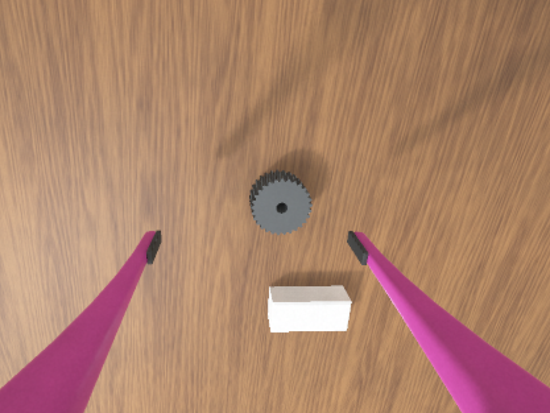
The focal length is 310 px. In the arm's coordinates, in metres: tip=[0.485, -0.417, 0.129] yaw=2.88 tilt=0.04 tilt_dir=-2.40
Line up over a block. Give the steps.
Block: at (309, 309)
Where the gripper would land: (248, 202)
Error right in the image ≈ 0.037 m
Error up in the image ≈ -0.064 m
Image right, in the arm's axes = (cos(yaw), sin(yaw)) = (cos(2.88), sin(2.88)) = (-0.966, 0.259)
Image up, in the arm's axes = (-sin(yaw), cos(yaw)) = (-0.259, -0.966)
Move = error right * image right + error up * image up = 0.037 * (-0.966, 0.259) + (-0.064) * (-0.259, -0.966) = (-0.019, 0.071) m
New position = tip + move = (0.485, -0.417) + (-0.019, 0.071) = (0.466, -0.346) m
Length of the move = sqrt((-0.019)^2 + 0.071^2) = 0.073 m
Lined up before the move (within 0.02 m)? 0.073 >= 0.02, so no
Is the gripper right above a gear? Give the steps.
Gear: at (276, 194)
Where the gripper would land: (248, 202)
Error right in the image ≈ 0.013 m
Error up in the image ≈ 0.012 m
Image right, in the arm's axes = (cos(yaw), sin(yaw)) = (cos(2.88), sin(2.88)) = (-0.966, 0.259)
Image up, in the arm's axes = (-sin(yaw), cos(yaw)) = (-0.259, -0.966)
Move = error right * image right + error up * image up = 0.013 * (-0.966, 0.259) + 0.012 * (-0.259, -0.966) = (-0.016, -0.008) m
New position = tip + move = (0.485, -0.417) + (-0.016, -0.008) = (0.469, -0.425) m
Length of the move = sqrt((-0.016)^2 + (-0.008)^2) = 0.018 m
Lined up (within 0.02 m)? 0.018 < 0.02, so yes
